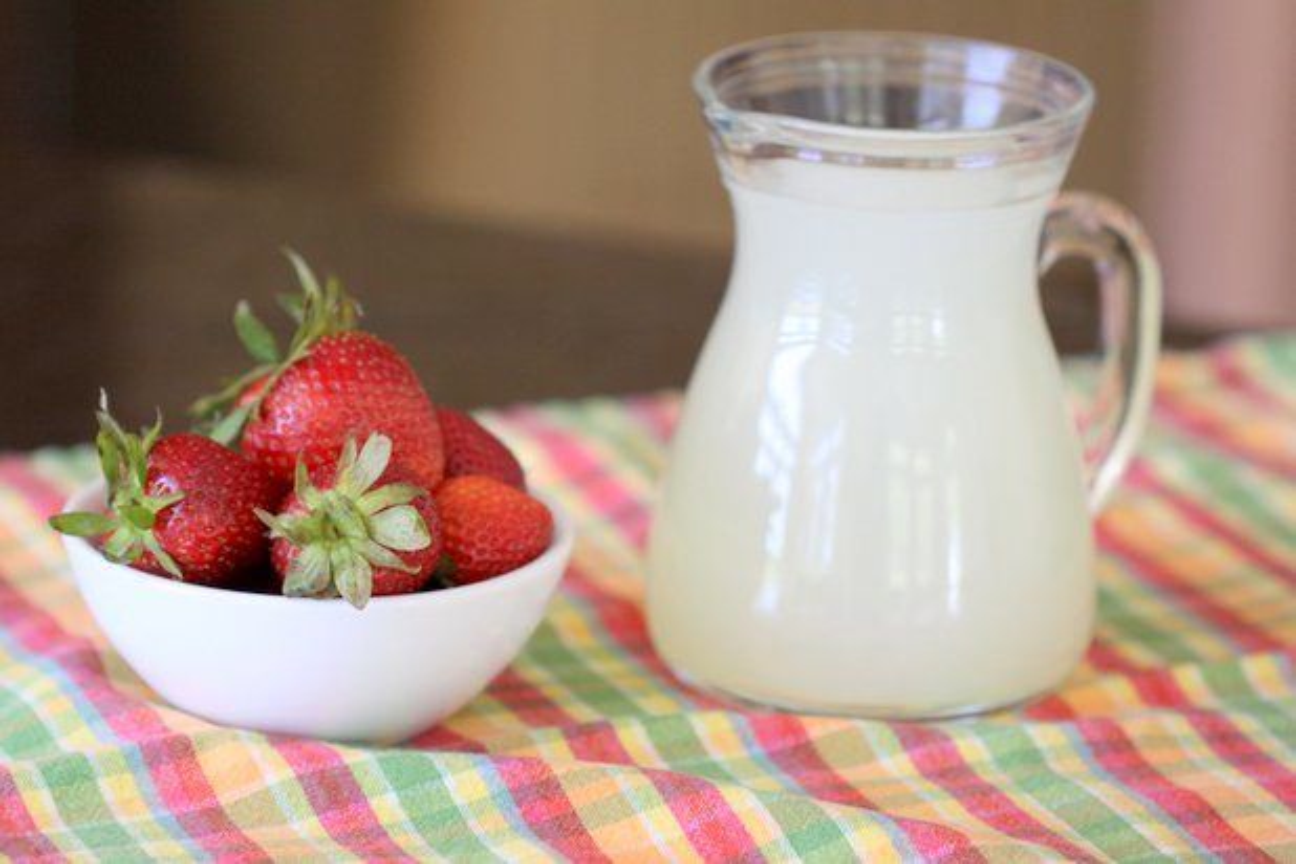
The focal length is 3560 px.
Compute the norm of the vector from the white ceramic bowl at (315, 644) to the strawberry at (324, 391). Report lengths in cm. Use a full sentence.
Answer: The distance separating the white ceramic bowl at (315, 644) and the strawberry at (324, 391) is roughly 6.1 cm.
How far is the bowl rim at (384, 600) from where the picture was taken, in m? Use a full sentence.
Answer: The range from the camera to the bowl rim at (384, 600) is 0.824 m.
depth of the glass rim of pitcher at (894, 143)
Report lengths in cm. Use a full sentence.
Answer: The glass rim of pitcher at (894, 143) lies at roughly 84.8 cm from the camera.
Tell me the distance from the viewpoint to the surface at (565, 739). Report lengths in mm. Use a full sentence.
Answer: The z-distance from the camera to the surface at (565, 739) is 880 mm.
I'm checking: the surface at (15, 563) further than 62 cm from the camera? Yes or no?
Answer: Yes
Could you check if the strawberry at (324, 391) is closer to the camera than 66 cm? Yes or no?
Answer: No
